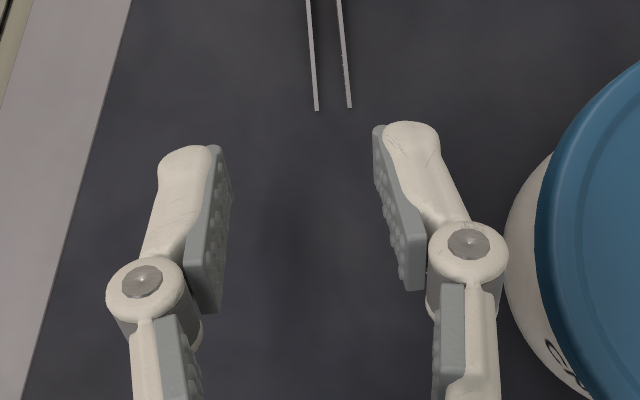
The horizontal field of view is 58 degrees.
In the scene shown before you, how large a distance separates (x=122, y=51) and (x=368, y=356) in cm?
11.9

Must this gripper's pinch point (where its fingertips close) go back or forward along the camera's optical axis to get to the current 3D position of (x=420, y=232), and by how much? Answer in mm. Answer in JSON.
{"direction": "back", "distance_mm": 22}

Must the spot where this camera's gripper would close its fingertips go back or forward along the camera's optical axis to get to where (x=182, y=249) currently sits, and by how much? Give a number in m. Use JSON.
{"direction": "back", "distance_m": 0.017}

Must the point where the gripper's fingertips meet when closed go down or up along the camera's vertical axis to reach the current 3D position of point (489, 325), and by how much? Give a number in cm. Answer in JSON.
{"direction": "down", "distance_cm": 2.0}

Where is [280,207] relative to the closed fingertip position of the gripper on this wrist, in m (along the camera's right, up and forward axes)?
(-0.008, -0.004, 0.051)

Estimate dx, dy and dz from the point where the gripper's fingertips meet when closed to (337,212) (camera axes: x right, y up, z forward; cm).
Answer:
(0.9, -0.5, 5.0)

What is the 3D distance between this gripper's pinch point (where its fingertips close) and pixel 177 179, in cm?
2.5

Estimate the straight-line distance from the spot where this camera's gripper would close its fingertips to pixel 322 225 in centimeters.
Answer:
5.1

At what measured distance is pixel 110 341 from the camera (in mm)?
166

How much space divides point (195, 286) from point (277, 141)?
0.080m

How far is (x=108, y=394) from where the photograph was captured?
16.3 centimetres

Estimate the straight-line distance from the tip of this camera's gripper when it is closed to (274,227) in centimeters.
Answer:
5.2

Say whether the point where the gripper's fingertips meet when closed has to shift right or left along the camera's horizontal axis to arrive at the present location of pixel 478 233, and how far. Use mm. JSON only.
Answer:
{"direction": "right", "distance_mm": 30}

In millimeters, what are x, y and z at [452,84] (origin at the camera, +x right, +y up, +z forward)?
(41, 35, 176)

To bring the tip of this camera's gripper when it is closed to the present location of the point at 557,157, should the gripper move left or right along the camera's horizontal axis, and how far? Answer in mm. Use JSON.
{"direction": "right", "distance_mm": 53}

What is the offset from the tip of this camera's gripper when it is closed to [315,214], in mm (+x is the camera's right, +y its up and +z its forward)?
(2, -6, 51)

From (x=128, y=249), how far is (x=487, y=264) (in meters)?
0.115

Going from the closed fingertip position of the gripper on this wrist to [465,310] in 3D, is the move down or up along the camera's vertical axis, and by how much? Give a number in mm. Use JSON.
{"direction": "down", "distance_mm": 18}

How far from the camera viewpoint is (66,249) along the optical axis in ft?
0.559

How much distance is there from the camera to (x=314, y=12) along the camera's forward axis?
0.595ft
